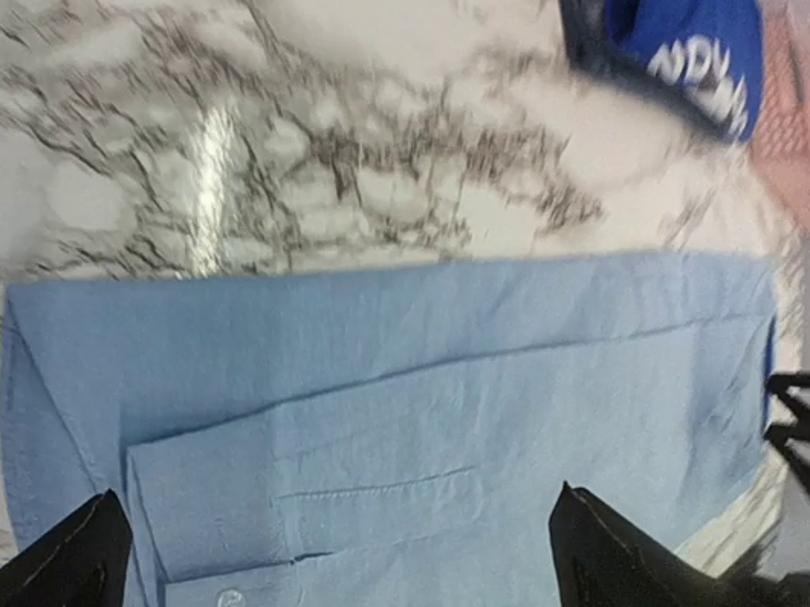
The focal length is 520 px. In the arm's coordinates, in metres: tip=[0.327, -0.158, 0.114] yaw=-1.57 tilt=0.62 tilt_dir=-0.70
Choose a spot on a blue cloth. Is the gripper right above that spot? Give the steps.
Blue cloth: at (341, 445)
Going straight down, the gripper lands at: (220, 402)
Gap right in the image ≈ 0.053 m
Gap up in the image ≈ -0.026 m
Image right, in the arm's axes = (cos(yaw), sin(yaw)) = (cos(-1.57), sin(-1.57)) = (0.001, -1.000)
Image up, in the arm's axes = (-sin(yaw), cos(yaw)) = (1.000, 0.001)
Move = gap right × image right + gap up × image up = 0.053 × (0.001, -1.000) + (-0.026) × (1.000, 0.001) = (-0.026, -0.053) m
Target = tip + move = (0.327, -0.158) + (-0.026, -0.053) = (0.301, -0.211) m
Distance to move = √((-0.026)² + (-0.053)²) = 0.059 m
Lined up (within 0.02 m)? 0.059 ≥ 0.02, so no
